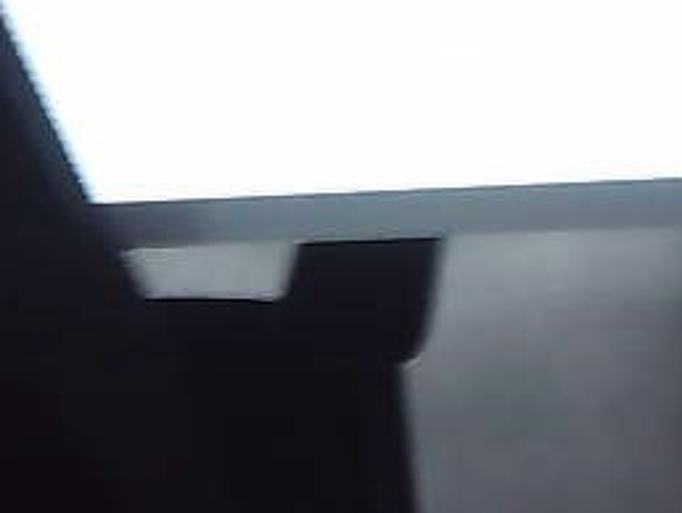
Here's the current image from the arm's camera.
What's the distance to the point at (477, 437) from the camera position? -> 142.5 cm
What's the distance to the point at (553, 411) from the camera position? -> 144.3 cm
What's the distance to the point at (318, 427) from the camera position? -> 65.8 cm
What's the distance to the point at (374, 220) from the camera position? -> 50.6 cm
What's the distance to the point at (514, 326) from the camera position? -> 156.8 cm
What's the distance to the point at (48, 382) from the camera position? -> 48.2 cm
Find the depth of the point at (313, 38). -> 62.6 cm
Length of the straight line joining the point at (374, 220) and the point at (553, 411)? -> 98.7 cm
